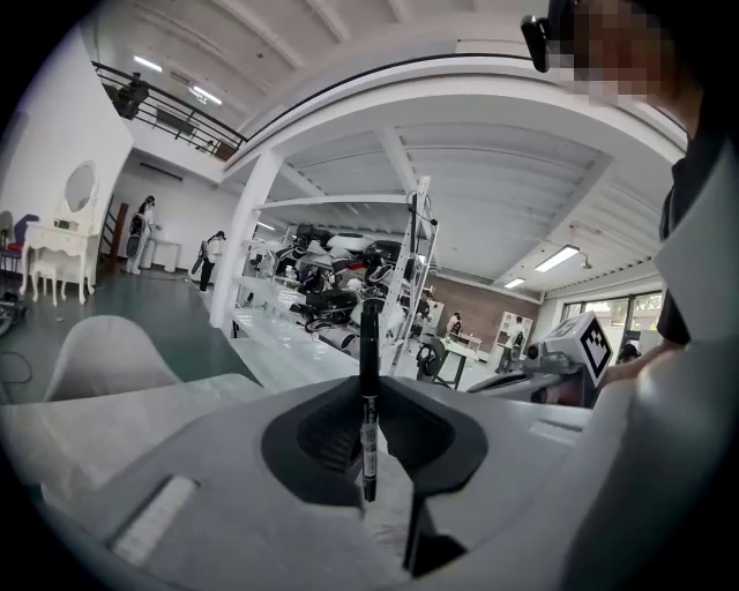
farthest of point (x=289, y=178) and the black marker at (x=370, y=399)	point (x=289, y=178)
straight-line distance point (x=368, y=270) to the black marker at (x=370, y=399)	2.7 feet
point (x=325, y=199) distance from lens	3.8 feet
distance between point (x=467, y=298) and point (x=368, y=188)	13.7 feet
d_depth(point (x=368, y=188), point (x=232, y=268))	2.9 feet
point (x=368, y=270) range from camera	2.9 feet
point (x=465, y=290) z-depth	16.2 feet
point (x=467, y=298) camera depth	16.1 feet
